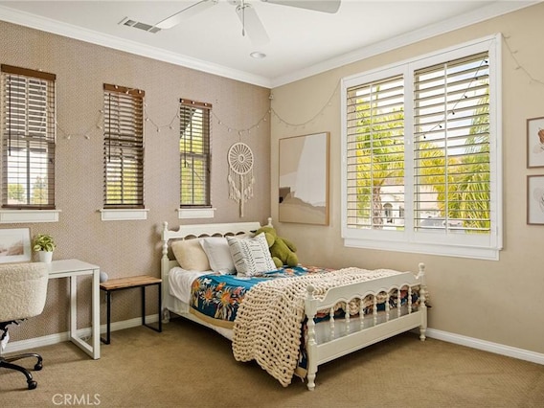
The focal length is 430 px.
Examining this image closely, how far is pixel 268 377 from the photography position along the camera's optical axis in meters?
3.04

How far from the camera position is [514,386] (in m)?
2.88

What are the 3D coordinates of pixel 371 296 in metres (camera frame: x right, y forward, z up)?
(0.79, 3.39, -0.74)

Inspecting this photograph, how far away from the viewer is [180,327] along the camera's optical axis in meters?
4.29

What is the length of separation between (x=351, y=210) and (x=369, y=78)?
1382mm

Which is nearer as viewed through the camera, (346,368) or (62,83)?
(346,368)

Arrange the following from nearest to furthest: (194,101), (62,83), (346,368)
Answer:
(346,368) < (62,83) < (194,101)

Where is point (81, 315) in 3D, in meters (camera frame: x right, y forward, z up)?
(-1.76, 3.94, -1.03)

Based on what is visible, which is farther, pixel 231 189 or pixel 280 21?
pixel 231 189

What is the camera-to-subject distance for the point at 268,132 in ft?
18.2

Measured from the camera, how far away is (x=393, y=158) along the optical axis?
13.7 feet

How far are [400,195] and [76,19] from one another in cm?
335

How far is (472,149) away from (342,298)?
1.75 m

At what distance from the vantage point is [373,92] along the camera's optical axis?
4339 millimetres

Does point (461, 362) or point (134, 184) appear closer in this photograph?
point (461, 362)

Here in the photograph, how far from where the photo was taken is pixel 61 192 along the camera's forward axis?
3.82 meters

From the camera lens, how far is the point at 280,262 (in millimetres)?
4472

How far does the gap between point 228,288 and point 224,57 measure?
8.42 ft

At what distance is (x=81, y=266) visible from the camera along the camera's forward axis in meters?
3.43

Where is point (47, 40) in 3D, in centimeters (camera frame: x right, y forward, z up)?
(-198, 376, 144)

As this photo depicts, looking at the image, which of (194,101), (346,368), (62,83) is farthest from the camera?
(194,101)

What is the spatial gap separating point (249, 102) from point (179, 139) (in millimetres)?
1144

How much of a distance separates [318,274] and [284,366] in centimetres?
125
